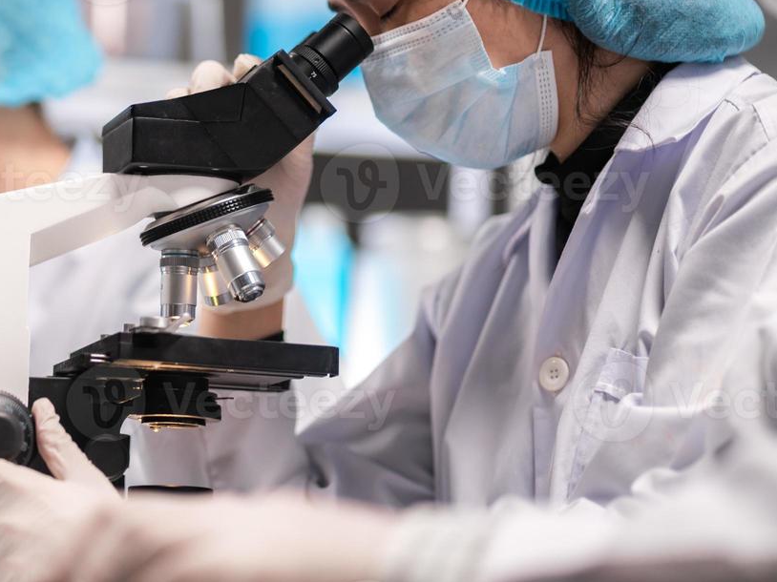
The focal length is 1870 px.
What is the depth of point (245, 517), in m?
0.741
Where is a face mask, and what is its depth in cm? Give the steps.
Pixel: (461, 92)
Edge pixels: (371, 54), (556, 131)
Size in the image = √((556 - 371)² + (131 - 54)²) = 200 px
Physical size ≈ 11.5 cm
Depth = focal length · physical size / size in the image = 1870 · 11.5 / 200 = 107.5 cm
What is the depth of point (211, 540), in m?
0.737
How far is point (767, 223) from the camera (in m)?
0.950
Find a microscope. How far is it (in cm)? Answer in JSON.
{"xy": [187, 245], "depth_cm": 100.2}
